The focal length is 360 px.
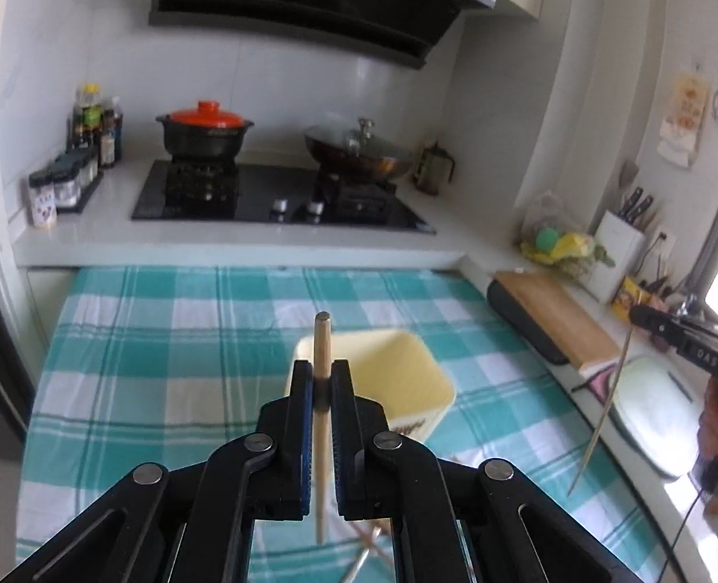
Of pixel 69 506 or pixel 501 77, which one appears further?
pixel 501 77

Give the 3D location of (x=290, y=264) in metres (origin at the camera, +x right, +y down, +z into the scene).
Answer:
(-0.138, -0.054, 0.713)

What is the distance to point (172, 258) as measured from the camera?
60.0cm

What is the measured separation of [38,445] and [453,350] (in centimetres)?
67.2

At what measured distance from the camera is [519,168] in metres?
0.965

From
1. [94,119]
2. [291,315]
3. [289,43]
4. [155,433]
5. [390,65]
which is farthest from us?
[390,65]

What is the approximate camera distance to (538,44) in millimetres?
796

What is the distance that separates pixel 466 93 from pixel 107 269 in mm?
1236

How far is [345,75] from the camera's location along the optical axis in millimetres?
1048

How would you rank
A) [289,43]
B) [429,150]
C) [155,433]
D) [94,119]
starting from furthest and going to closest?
1. [429,150]
2. [289,43]
3. [94,119]
4. [155,433]

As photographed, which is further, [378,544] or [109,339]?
[109,339]

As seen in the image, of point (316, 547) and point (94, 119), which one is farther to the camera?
point (94, 119)

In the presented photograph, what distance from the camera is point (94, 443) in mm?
308

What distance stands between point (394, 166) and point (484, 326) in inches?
18.14

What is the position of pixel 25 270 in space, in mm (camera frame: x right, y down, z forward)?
(-650, -34, 476)

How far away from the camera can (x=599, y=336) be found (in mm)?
691

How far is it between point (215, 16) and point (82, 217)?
649 mm

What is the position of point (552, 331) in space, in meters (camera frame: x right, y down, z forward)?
(0.397, 0.084, 0.656)

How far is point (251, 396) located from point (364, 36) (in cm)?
105.0

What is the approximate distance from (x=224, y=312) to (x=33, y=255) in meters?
0.409

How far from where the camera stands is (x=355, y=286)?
735 millimetres

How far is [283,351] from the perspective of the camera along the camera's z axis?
1.759 ft

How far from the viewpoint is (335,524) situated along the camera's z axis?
336 mm
